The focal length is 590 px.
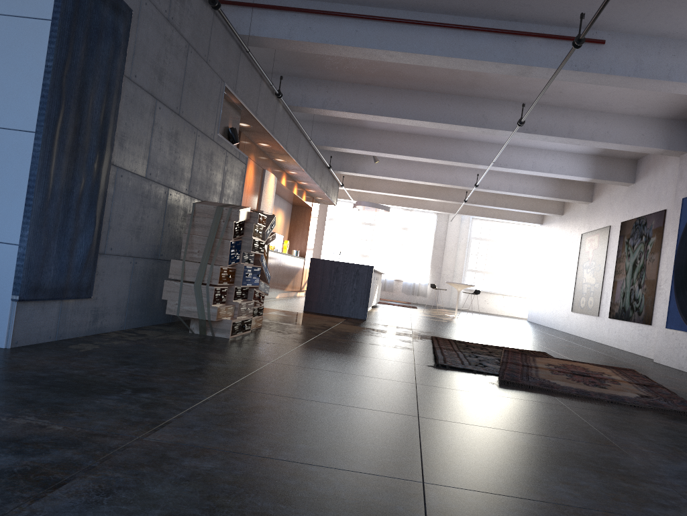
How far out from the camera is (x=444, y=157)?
1282 cm

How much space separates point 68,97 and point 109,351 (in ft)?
5.54

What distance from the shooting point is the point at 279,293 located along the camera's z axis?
45.3ft

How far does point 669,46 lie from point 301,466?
687 cm

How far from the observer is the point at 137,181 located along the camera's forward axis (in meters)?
5.04

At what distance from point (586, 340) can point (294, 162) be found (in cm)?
757

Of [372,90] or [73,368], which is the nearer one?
[73,368]

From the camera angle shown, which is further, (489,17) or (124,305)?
(489,17)

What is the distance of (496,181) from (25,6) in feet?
43.2

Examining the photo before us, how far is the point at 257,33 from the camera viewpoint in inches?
285

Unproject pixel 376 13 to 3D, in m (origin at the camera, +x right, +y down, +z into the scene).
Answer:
(0.08, -3.09, 7.15)

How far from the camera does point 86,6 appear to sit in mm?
3929

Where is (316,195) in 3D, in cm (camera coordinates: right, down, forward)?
(-139, -199, 1576)

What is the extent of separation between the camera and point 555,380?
17.8ft

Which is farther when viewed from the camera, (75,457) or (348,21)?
(348,21)

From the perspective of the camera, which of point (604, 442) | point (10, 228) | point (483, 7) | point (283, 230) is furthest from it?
point (283, 230)

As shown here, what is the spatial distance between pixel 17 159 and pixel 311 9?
4.57 metres

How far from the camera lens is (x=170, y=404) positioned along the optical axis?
112 inches

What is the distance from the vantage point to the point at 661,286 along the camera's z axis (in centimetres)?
1050

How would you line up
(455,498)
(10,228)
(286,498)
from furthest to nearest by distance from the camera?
(10,228)
(455,498)
(286,498)

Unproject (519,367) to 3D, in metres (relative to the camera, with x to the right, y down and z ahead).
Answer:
(1.54, 0.99, 6.07)

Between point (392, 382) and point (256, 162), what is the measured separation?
6.85m

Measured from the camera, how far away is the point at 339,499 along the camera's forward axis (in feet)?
6.35
